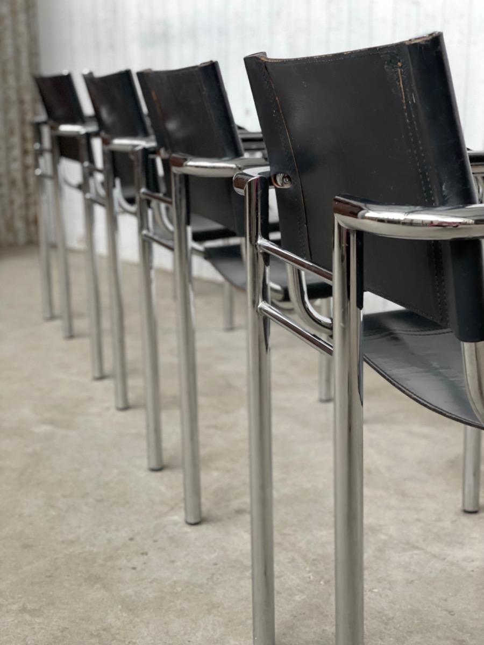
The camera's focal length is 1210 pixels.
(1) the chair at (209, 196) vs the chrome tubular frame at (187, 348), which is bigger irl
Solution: the chair
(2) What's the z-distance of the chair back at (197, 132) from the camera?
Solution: 2.12m
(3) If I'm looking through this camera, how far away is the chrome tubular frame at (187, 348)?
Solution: 2.27m
